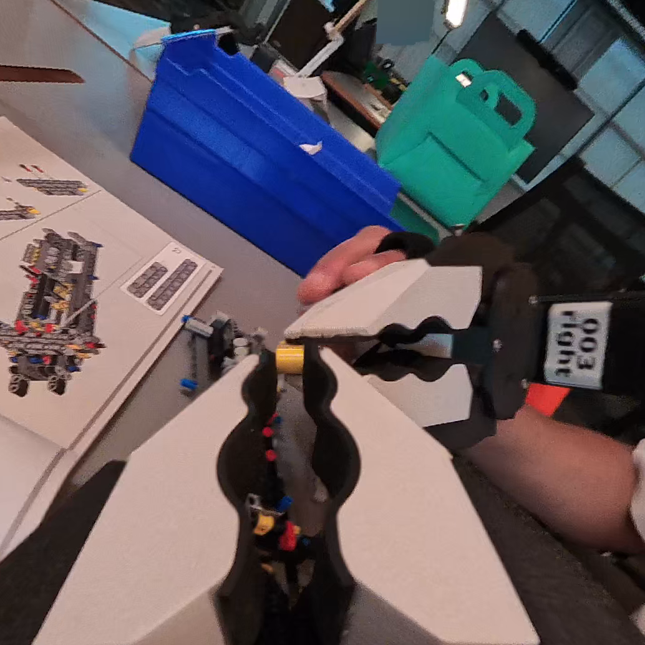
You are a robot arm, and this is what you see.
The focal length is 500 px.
(1) Can you tell how far point column 577, row 268 is from the camera? (Unit: inches)
Solution: about 51.1 in
(2) what is the distance from camera to point column 220, row 239 minus the distance to point column 475, row 268
(Unit: inches)
Solution: about 10.7 in
(3) Which lies at a shorter distance from the camera: point column 26, row 364 or point column 278, row 286?
Solution: point column 26, row 364
(4) how far point column 577, row 268 from point column 26, row 364
(Unit: inches)
Solution: about 51.6 in
(5) Can you tell me whether point column 15, row 433 or point column 219, row 344 is closer to the camera?
Solution: point column 15, row 433
(6) Point column 220, row 239 and point column 15, row 433: distance? (Unit: inches)
Solution: about 12.9 in
